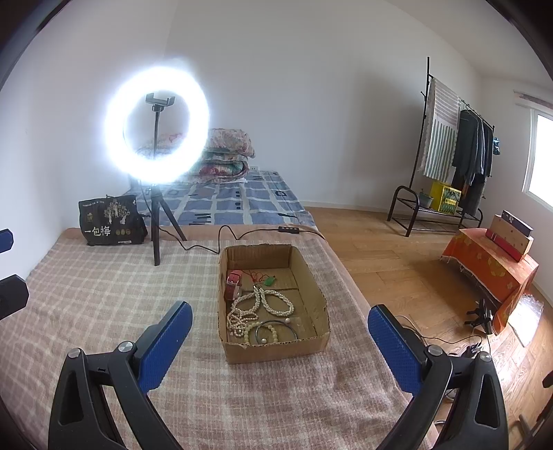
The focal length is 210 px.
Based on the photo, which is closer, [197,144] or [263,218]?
[197,144]

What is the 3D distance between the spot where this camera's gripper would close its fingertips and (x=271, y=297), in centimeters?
31.3

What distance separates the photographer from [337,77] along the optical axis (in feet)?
4.433

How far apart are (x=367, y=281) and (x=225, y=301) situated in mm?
873

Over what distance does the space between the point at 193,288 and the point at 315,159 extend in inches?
63.29

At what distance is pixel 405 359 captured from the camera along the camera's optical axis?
64mm

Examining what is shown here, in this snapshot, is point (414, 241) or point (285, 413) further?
point (414, 241)

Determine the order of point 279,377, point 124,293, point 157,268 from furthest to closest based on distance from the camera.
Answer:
1. point 157,268
2. point 124,293
3. point 279,377

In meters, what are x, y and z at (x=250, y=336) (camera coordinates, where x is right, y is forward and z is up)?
(-0.048, 0.334, -0.162)

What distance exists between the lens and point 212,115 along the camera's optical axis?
1.399 meters

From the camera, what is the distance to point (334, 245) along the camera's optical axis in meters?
1.359

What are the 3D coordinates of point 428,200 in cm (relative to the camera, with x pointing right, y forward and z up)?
(140.4, 161.5, 37.1)

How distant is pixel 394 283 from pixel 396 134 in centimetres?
151.2

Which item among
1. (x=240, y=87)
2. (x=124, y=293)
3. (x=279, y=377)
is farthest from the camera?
(x=240, y=87)

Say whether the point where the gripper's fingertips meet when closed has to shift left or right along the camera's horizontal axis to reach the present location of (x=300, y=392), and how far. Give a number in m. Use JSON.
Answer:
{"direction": "right", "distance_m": 0.031}

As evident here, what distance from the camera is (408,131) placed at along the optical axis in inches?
65.10

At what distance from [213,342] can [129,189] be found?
1.223 metres

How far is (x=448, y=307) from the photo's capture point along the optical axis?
86.2 centimetres

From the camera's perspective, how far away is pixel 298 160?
1.715 meters

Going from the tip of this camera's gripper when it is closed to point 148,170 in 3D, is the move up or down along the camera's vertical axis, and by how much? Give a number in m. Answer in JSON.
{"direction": "up", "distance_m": 0.204}

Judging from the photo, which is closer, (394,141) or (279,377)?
(279,377)

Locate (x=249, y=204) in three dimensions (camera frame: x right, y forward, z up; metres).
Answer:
(-0.129, 0.942, 0.160)

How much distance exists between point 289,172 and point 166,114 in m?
1.152

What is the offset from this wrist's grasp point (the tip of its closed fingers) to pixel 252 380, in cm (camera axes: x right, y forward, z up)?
(-4.1, 14.0, -17.5)

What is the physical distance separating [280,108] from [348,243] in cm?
116.5

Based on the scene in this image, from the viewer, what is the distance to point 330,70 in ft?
4.314

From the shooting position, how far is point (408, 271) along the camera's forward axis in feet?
3.795
